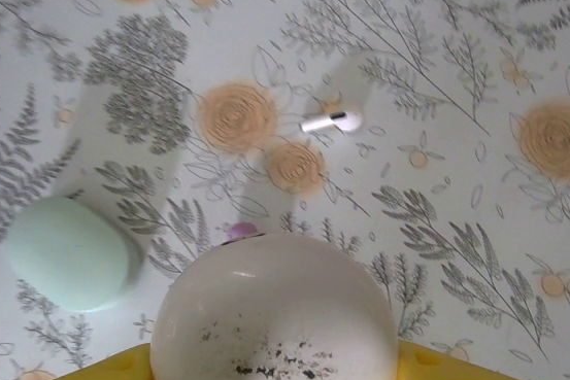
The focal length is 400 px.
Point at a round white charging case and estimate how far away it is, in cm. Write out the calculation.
Position in the image: (275, 345)
Endpoints: (151, 346), (398, 346)
Apparent span = 398 − 151 = 247 px
Real span ≈ 4.7 cm
Distance from the camera = focal length × real span ÷ apparent span = 400 × 4.7 ÷ 247 = 7.6 cm
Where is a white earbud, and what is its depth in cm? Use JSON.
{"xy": [331, 122], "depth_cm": 20.2}
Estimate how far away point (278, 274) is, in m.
0.07
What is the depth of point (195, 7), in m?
0.23
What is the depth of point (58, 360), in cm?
18.7
